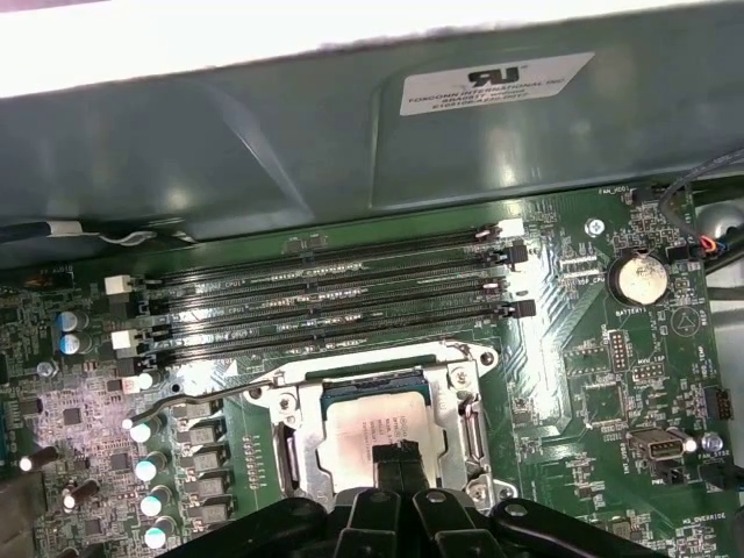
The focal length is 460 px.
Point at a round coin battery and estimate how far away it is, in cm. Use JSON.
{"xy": [637, 277], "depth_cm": 18.3}
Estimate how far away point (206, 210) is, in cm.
15.0
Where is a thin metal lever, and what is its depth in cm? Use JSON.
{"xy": [174, 401], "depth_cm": 18.4}
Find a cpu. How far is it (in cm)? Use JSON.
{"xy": [363, 428], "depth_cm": 17.8}
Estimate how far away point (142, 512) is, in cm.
18.3
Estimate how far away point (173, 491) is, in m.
0.18
